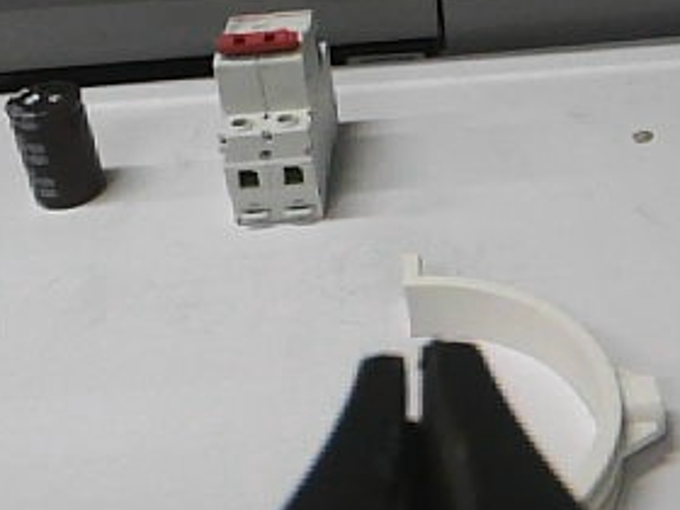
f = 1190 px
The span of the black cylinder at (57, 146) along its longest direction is 5.2 cm.
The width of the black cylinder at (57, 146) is 3.0 cm.
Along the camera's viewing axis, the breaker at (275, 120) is 45.9 cm out.
